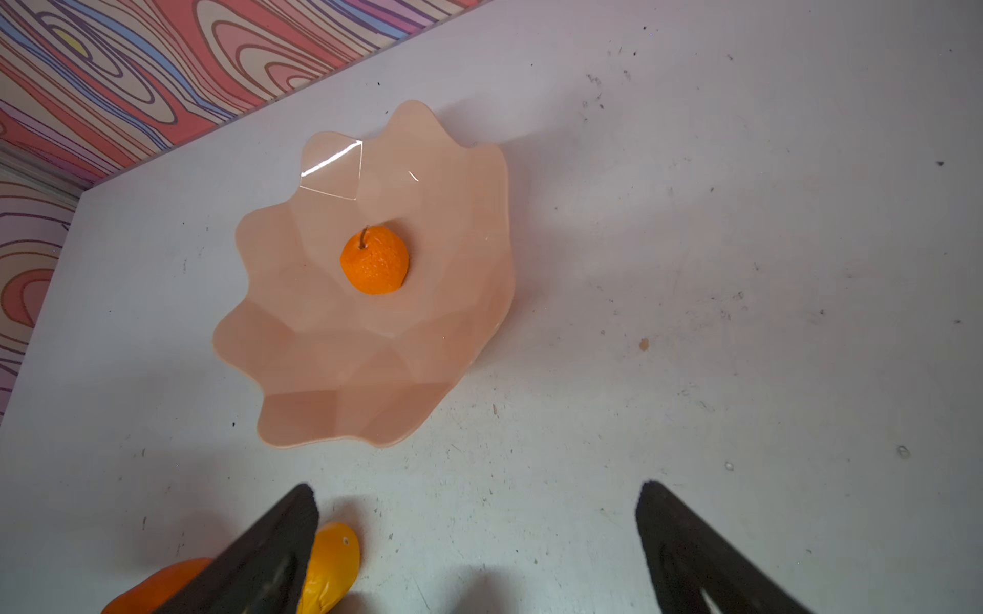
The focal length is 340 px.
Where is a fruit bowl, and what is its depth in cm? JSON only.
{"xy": [353, 361], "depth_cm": 28.9}
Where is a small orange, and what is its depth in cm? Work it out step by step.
Location: (374, 254)
Edge pixels: (350, 281), (403, 241)
Size in the image = √((403 − 350)² + (281 − 241)²) = 66 px
Real size ≈ 5.2 cm
Distance = focal length × real size / size in the image = 340 × 5.2 / 66 = 26.8 cm
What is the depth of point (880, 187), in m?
0.215
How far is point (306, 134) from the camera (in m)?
0.432
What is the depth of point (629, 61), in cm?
30.4
